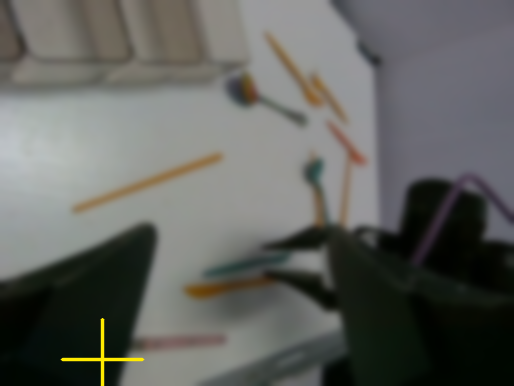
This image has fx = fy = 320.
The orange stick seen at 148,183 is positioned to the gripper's left.
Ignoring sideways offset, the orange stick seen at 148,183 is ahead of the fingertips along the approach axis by 13.7 cm.
